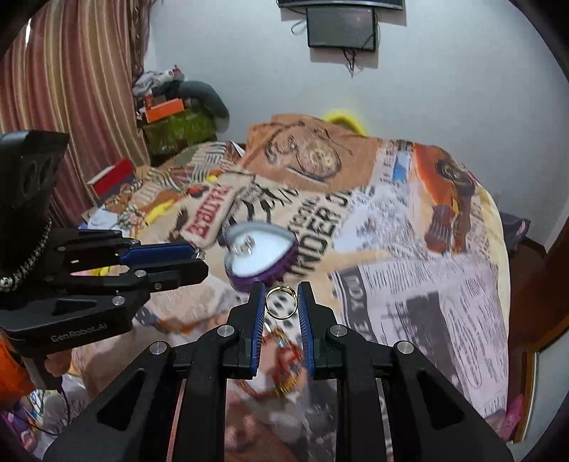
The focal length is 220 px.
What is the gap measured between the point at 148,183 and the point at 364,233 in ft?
2.968

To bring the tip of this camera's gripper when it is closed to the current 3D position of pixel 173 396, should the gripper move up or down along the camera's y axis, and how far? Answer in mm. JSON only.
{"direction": "down", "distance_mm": 20}

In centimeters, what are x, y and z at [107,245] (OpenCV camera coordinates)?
(-12.6, 0.7, 12.7)

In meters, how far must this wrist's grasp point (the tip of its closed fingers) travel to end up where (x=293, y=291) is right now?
0.102

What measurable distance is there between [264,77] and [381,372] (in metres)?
1.630

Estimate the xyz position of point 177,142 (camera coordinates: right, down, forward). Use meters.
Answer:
(-0.592, -0.553, 1.133)

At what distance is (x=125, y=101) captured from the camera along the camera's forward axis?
1.198 metres

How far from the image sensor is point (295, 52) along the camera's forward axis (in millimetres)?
1025

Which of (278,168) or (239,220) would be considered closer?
(239,220)

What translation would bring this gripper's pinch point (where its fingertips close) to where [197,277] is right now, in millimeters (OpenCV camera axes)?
(-56, -8, 12)

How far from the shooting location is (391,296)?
0.221 m

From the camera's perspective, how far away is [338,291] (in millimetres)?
220

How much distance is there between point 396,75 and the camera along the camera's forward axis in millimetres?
867

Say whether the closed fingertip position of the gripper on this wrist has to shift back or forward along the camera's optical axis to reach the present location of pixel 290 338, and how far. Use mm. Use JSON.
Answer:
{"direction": "forward", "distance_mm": 58}

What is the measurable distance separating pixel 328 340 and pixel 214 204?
351 mm

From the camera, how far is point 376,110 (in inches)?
42.63

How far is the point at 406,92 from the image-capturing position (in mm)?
908

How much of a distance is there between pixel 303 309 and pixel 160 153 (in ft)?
6.037

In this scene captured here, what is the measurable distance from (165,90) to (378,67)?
1.390 meters

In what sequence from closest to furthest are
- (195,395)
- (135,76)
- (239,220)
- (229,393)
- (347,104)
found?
1. (195,395)
2. (229,393)
3. (239,220)
4. (347,104)
5. (135,76)

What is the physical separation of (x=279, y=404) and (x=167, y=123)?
164.2cm

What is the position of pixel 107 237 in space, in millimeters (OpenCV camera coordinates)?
(-135, 2, 137)

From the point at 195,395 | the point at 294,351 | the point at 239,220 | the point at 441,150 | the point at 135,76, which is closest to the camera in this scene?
the point at 195,395

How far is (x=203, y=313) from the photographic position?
0.801ft

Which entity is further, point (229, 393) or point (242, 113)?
point (242, 113)

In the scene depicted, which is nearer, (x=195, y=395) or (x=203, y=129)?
(x=195, y=395)

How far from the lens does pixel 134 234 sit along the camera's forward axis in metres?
0.634
